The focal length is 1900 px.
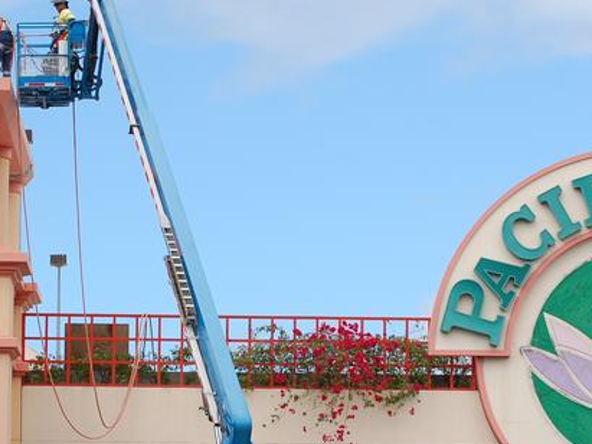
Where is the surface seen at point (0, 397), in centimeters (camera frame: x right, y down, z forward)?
(-483, 286, 3099)

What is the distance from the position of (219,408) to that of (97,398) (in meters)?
6.03

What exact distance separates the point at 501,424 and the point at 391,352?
2.40m

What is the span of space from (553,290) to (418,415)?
3.37 meters

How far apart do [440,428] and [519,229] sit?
391cm

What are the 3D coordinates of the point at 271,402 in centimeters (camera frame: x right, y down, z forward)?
(-45, 331, 3484)

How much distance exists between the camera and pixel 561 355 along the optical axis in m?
34.7

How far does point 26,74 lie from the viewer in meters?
37.7

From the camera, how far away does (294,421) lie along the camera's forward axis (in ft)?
114

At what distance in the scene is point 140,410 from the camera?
34.6m

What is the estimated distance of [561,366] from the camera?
34668 mm

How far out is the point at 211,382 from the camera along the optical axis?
29.8 meters

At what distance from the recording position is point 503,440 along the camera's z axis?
34434 millimetres

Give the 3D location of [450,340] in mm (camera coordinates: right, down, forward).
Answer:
(2803, 2162, 34642)

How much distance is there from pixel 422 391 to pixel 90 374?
240 inches

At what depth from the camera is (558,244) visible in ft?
114

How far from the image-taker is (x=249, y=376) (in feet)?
115

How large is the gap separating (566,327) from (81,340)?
889 centimetres
